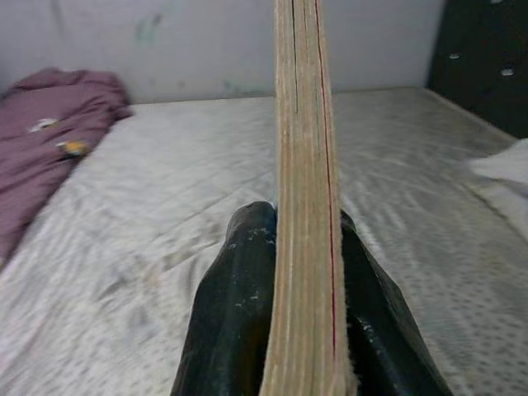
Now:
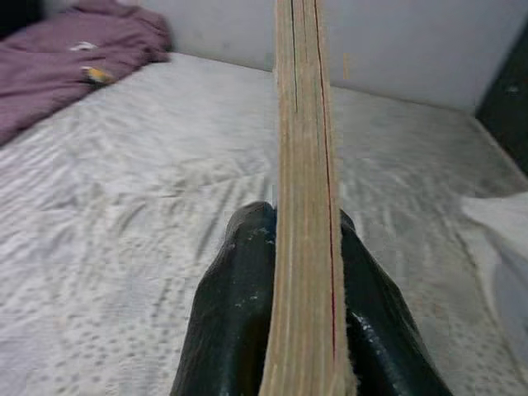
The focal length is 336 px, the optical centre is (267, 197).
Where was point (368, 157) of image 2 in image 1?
[363, 150]
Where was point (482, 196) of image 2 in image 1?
[472, 155]
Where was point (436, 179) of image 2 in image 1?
[429, 152]
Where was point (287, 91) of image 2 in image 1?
moved
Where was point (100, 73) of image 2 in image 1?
[76, 145]
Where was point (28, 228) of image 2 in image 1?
[95, 322]
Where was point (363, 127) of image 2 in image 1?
[343, 125]
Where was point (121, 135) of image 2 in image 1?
[131, 200]
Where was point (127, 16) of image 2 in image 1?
[76, 82]
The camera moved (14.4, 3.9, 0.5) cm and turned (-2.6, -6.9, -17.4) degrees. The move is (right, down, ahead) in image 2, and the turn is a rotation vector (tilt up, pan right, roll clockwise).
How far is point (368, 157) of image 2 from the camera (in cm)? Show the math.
Same point in image 1: (363, 150)
Lens distortion: small
Without the rotation = (363, 150) rotated by (2.6, 6.9, 17.4) degrees = (421, 171)
Shift in x = 421 - 368 = 53 px
Pixels from centre = 421 - 267 = 154 px
Depth = (focal length * move right - pixels from centre * move ahead) / shift = (336 * 14.4 - 154 * 0.5) / 53 = (4838.4 - 77) / 53 = 4761.4 / 53 = 89.8 cm
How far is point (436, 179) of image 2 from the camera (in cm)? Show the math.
Same point in image 1: (429, 152)
Lens distortion: small
Without the rotation = (429, 152) rotated by (2.6, 6.9, 17.4) degrees = (492, 194)
Shift in x = 492 - 436 = 56 px
Pixels from centre = 492 - 267 = 225 px
Depth = (focal length * move right - pixels from centre * move ahead) / shift = (336 * 14.4 - 225 * 0.5) / 56 = (4838.4 - 112.5) / 56 = 4725.9 / 56 = 84.4 cm
